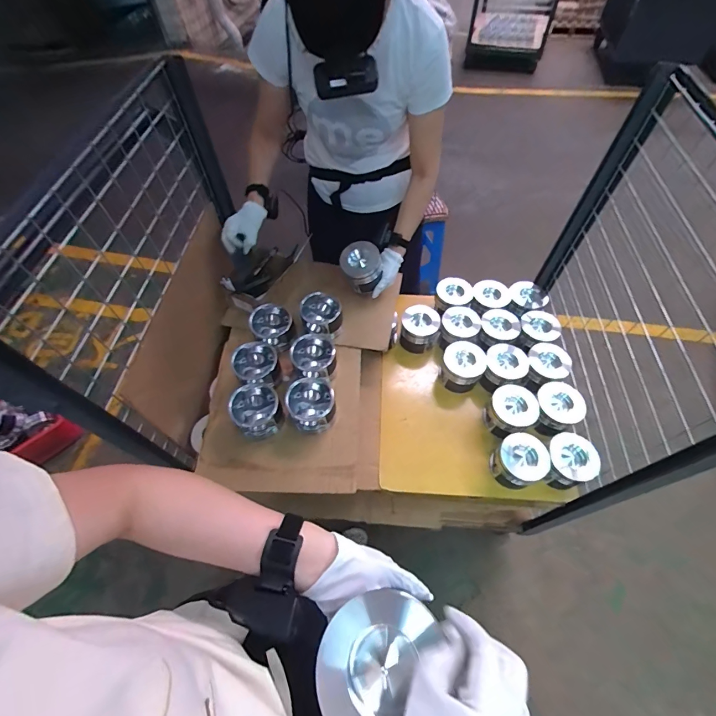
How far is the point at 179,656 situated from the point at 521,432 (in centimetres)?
82.4

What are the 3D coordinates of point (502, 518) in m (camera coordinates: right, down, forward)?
(0.453, 0.502, 1.152)

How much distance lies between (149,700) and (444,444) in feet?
2.903

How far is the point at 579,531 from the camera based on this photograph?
123.9 centimetres

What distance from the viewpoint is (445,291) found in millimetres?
1163

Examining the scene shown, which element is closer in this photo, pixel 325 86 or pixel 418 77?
pixel 325 86

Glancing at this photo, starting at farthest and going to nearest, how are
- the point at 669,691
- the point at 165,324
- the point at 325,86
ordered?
the point at 669,691 → the point at 165,324 → the point at 325,86

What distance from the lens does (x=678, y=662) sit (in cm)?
104.1

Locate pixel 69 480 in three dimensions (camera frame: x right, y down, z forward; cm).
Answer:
(-25.5, 10.8, 32.6)

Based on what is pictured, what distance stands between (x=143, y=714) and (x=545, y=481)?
92.3 cm

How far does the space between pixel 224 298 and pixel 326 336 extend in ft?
1.059

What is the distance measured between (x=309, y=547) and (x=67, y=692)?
21.5 cm

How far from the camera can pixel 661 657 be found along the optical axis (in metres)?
1.037

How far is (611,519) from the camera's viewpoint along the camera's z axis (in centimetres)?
120.7

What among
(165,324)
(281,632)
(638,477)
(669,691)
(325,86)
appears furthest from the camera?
(669,691)

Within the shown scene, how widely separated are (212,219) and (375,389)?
0.631 meters

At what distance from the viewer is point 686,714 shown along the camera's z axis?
1029 millimetres

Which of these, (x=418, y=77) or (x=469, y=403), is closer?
(x=418, y=77)

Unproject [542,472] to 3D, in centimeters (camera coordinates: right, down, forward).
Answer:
(42.7, 26.6, 85.1)

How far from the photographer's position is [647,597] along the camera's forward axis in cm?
117.8

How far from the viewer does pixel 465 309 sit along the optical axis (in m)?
1.104

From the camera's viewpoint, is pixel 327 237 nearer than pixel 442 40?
No

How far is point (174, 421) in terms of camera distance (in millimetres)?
862
